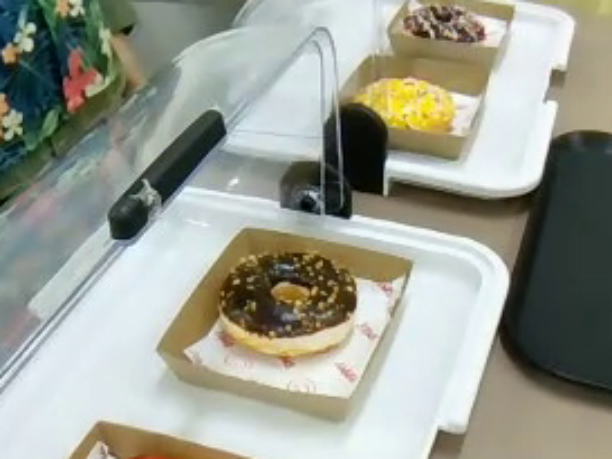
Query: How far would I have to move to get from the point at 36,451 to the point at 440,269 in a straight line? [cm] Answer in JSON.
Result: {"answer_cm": 31.6}
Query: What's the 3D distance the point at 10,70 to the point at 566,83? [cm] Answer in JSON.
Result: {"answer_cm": 58.6}
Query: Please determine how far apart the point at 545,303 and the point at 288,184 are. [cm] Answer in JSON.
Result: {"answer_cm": 22.4}
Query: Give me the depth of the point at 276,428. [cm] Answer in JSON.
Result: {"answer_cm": 48.9}
